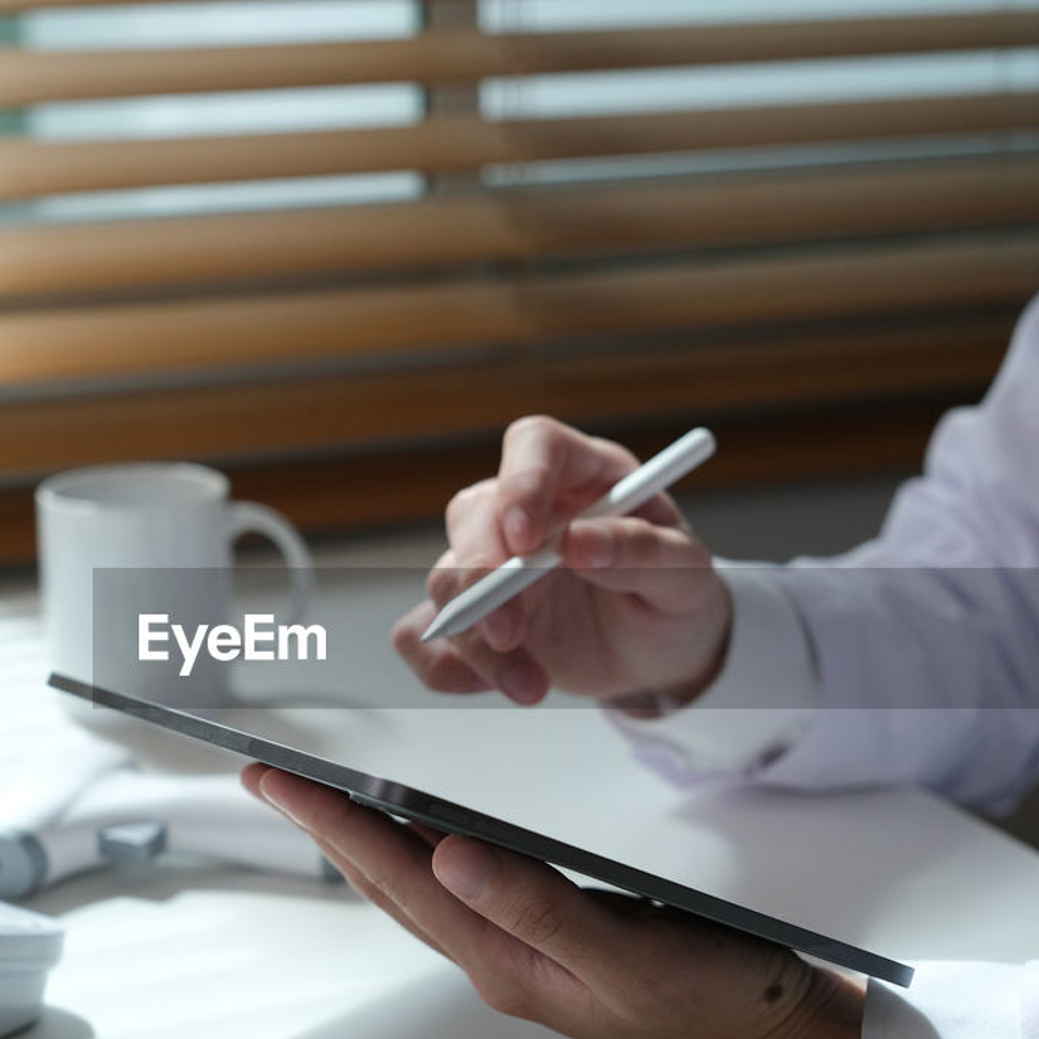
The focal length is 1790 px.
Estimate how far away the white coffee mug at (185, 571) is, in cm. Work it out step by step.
Endpoints: (40, 584), (312, 584)
True span ≈ 14.7 cm
Apparent span = 312 - 40 = 272 px
Distance from the camera = focal length * true span / apparent span = 1790 * 14.7 / 272 = 96.7 cm
